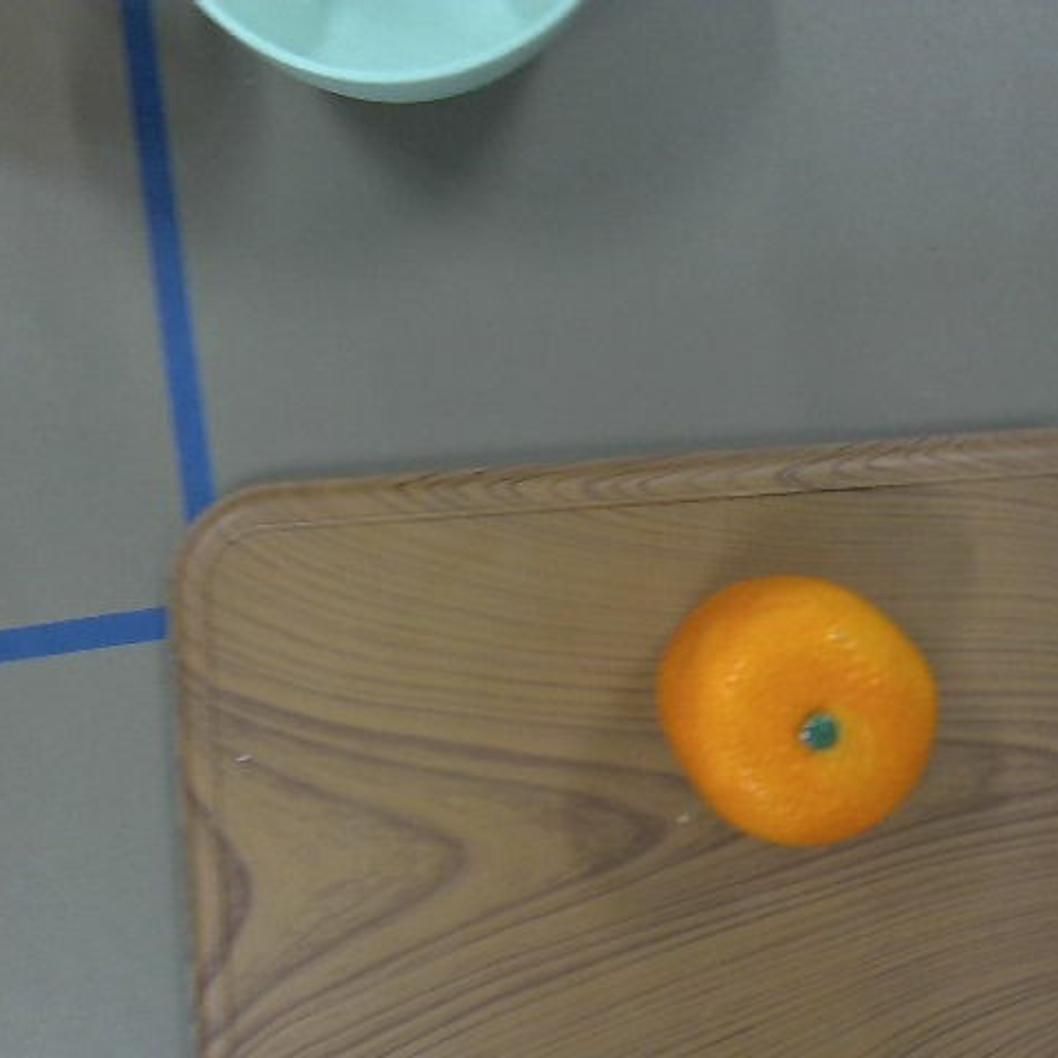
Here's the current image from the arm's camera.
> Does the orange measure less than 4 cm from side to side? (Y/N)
N
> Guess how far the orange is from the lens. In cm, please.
26.3 cm
